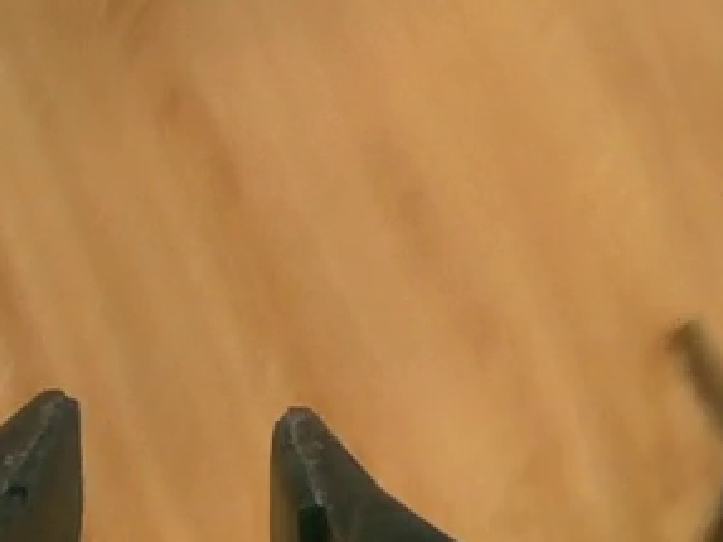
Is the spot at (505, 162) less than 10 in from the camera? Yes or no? no
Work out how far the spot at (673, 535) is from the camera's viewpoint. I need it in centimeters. 51.0 cm
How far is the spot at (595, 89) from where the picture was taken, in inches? 20.9 in
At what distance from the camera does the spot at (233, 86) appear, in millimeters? 433 mm
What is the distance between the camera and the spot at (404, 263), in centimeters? 46.1 cm
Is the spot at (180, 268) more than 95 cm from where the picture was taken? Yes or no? no
